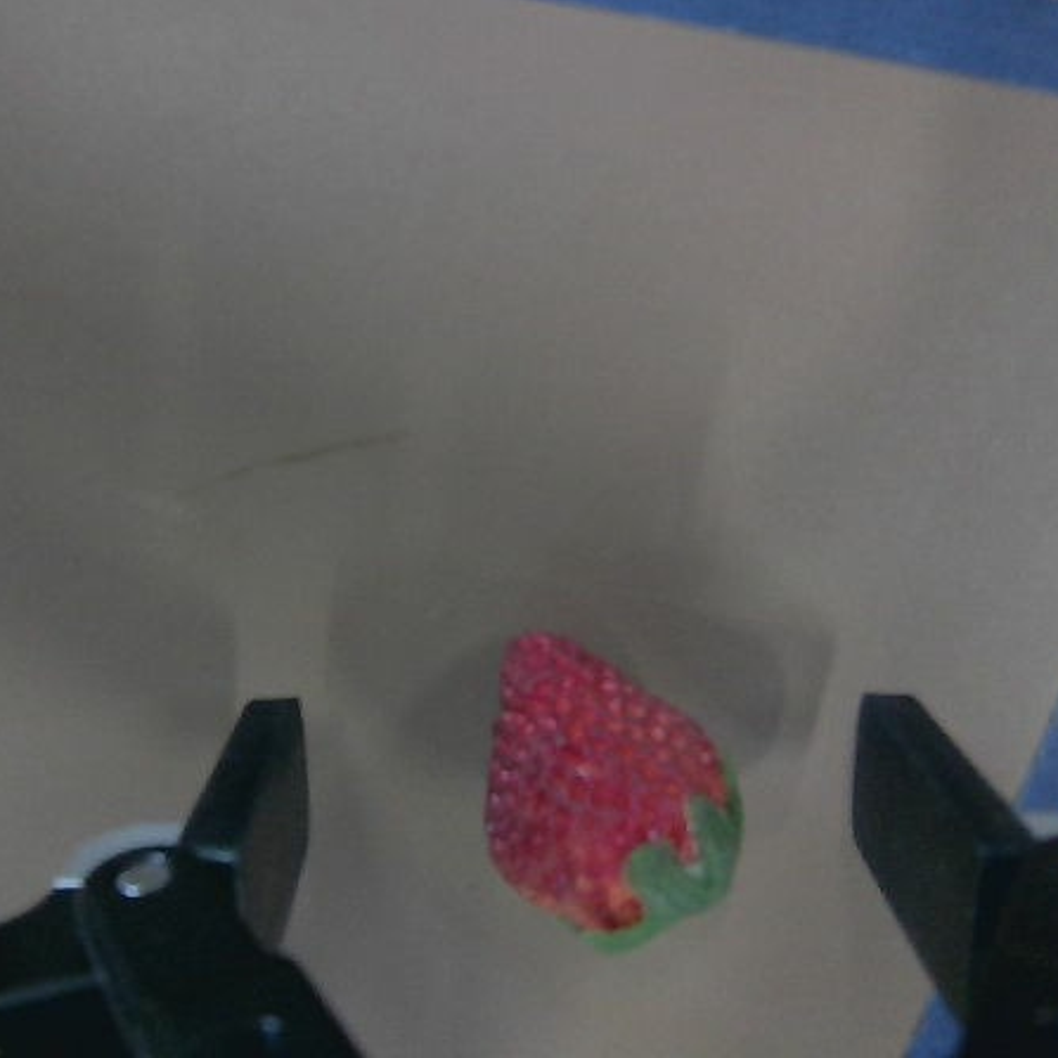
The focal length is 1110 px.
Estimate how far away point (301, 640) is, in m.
0.151
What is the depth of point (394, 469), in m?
0.141
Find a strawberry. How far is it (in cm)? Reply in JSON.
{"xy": [614, 815], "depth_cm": 12.8}
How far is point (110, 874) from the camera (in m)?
0.103
